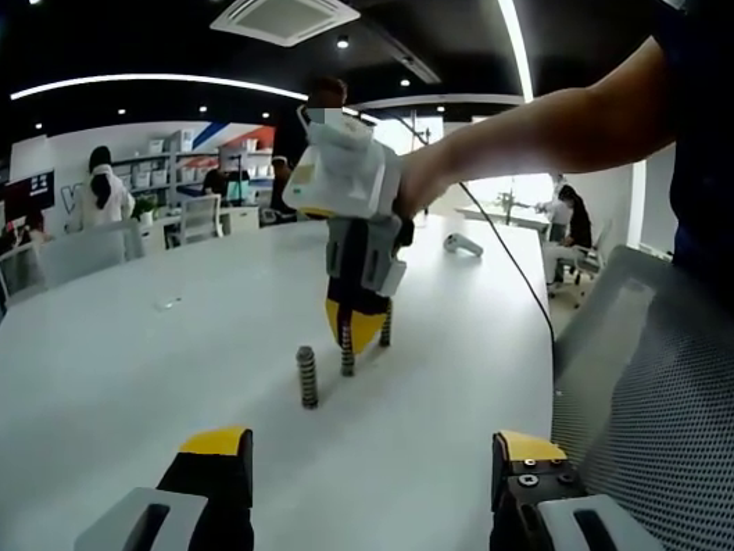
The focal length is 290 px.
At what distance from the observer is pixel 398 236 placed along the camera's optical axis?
0.237 m

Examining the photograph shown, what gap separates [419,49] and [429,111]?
1.865 meters

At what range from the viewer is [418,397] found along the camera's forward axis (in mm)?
255

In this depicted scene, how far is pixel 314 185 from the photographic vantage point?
20.0 centimetres

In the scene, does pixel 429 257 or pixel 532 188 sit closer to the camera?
pixel 429 257

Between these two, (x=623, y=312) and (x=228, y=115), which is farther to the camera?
(x=228, y=115)

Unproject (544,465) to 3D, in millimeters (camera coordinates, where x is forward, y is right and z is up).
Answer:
(67, 57, -60)

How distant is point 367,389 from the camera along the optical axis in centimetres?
26.8

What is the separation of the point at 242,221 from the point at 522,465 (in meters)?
3.440

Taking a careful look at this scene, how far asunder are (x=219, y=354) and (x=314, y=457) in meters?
0.195

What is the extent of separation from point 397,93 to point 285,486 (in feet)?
18.158

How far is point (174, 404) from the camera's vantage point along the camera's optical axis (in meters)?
0.223

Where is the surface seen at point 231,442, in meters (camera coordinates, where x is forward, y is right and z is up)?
(0.083, -0.049, -0.057)

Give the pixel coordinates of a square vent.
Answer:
(285, 11)

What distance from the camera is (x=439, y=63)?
3.409 metres

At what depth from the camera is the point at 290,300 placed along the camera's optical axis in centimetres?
48.6

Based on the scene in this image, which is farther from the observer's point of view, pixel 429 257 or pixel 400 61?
pixel 400 61

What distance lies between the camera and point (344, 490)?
6.23 inches

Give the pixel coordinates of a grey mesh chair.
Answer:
(691, 414)
